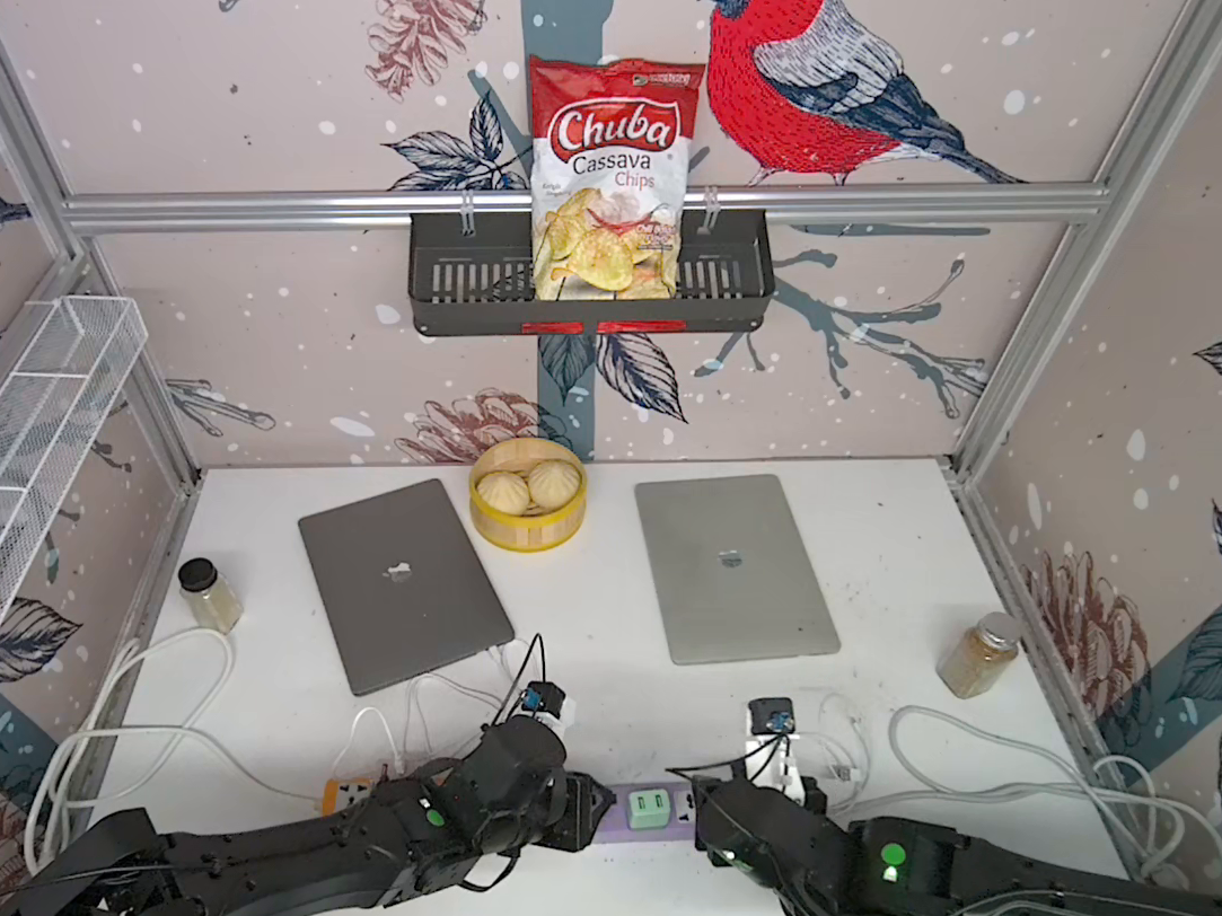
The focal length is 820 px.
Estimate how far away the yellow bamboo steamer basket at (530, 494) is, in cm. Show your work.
Edges: (471, 494), (589, 494)
True span ≈ 16.3 cm
Span in pixels = 589 - 471 = 118 px
Depth = focal length · true span / span in pixels = 820 · 16.3 / 118 = 113.3 cm
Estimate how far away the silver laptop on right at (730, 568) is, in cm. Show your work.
Edges: (655, 583), (806, 552)
True span ≈ 21.6 cm
Span in pixels = √((806 - 655)² + (583 - 552)²) = 154 px
Depth = focal length · true span / span in pixels = 820 · 21.6 / 154 = 115.0 cm
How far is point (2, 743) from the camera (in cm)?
86.6
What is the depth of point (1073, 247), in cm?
99.1
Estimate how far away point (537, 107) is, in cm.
86.5
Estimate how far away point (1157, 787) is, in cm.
91.0
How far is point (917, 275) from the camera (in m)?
1.07
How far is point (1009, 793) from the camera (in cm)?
89.7
